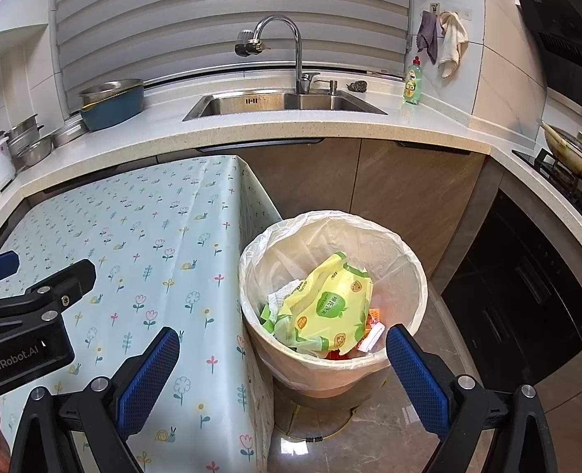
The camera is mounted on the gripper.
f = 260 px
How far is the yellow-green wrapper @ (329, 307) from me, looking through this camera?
The yellow-green wrapper @ (329, 307) has a depth from the camera of 14.1 in.
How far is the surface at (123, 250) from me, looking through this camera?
The surface at (123, 250) has a depth from the camera of 12.4 in.
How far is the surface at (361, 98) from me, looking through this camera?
The surface at (361, 98) has a depth from the camera of 33.6 in.
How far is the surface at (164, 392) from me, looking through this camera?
The surface at (164, 392) has a depth from the camera of 7.0 in.
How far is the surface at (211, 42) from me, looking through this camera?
The surface at (211, 42) has a depth from the camera of 32.3 in.
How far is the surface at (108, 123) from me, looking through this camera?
The surface at (108, 123) has a depth from the camera of 27.2 in.
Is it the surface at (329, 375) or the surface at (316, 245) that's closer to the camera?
Of the surface at (316, 245) and the surface at (329, 375), the one nearer the lens is the surface at (329, 375).
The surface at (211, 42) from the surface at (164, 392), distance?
In the real scene, the surface at (211, 42) and the surface at (164, 392) are separated by 46.5 in, point to point.
